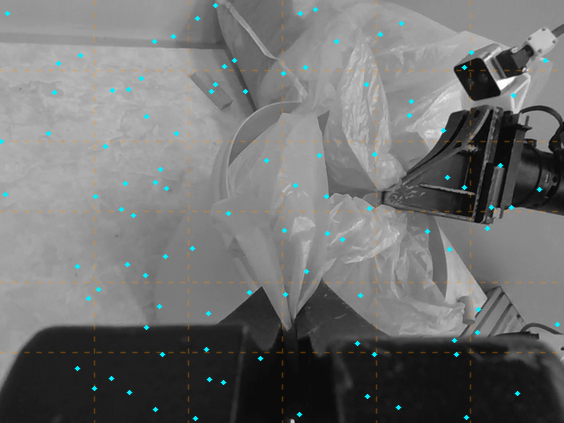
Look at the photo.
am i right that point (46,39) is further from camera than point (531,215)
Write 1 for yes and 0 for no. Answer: 0
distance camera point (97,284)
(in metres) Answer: roughly 0.425 metres
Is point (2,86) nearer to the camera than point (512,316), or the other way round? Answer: point (2,86)
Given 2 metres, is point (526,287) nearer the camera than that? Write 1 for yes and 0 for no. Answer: 1
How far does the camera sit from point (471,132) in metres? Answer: roughly 0.314 metres
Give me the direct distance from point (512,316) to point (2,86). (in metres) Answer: roughly 1.016 metres
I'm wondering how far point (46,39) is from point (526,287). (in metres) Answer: roughly 1.016 metres
